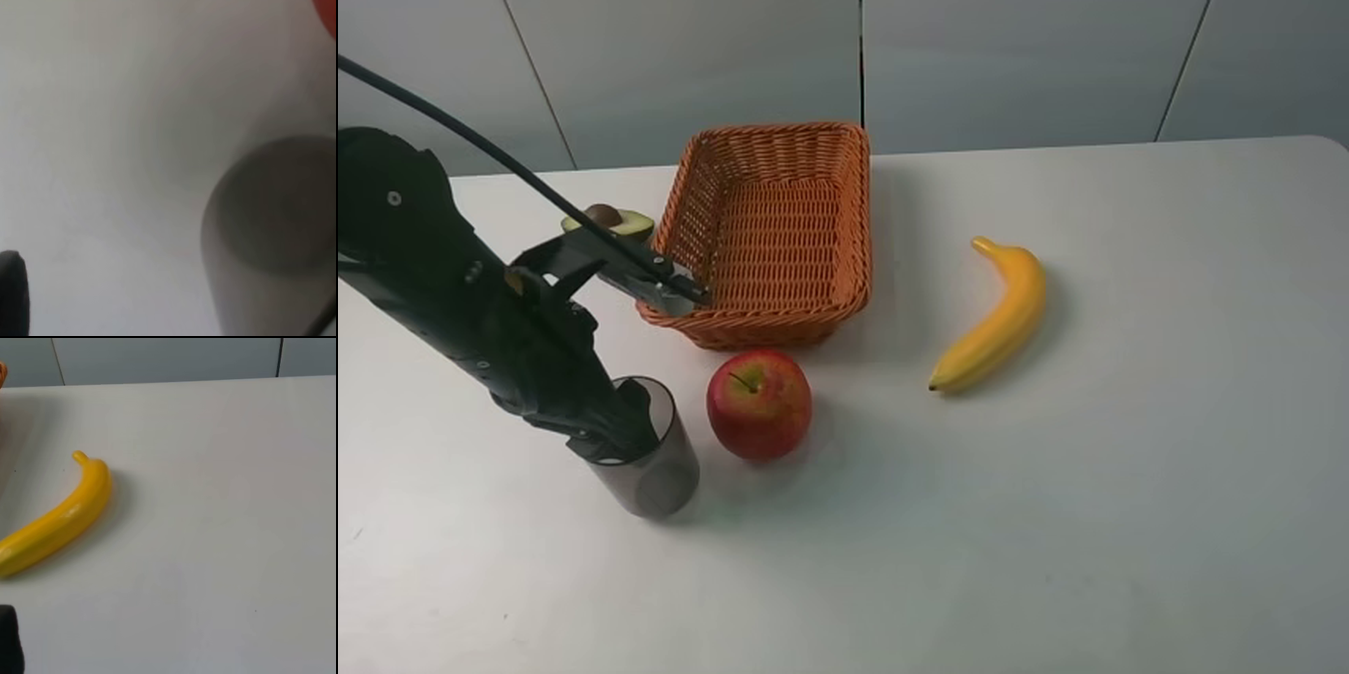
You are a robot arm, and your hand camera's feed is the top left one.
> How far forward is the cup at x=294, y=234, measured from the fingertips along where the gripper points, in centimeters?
4.6 centimeters.
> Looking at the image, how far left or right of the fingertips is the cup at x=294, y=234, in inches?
Right 1.6 inches.
